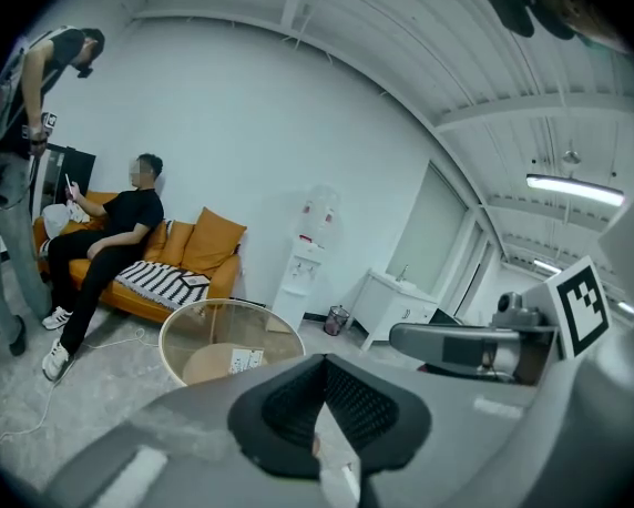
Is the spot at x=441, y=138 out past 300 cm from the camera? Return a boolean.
false
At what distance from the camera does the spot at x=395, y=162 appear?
around 160 cm
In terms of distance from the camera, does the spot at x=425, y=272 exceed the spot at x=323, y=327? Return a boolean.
true
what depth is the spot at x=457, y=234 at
around 243 cm
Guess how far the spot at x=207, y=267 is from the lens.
around 109 cm
